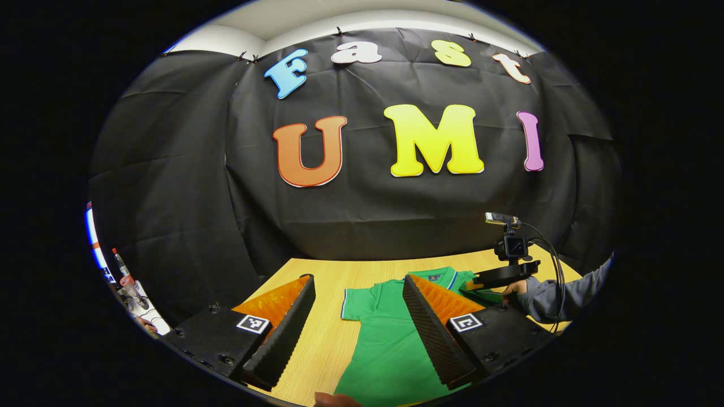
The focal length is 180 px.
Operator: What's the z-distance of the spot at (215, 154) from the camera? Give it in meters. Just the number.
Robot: 0.584
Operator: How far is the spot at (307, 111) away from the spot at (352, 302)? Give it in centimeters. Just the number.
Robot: 78.4
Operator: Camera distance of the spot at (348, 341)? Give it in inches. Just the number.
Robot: 10.7
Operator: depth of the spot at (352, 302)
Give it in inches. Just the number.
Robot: 15.9
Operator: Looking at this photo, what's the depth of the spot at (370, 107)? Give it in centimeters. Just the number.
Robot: 56.8
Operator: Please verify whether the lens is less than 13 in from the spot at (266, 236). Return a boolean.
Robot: False
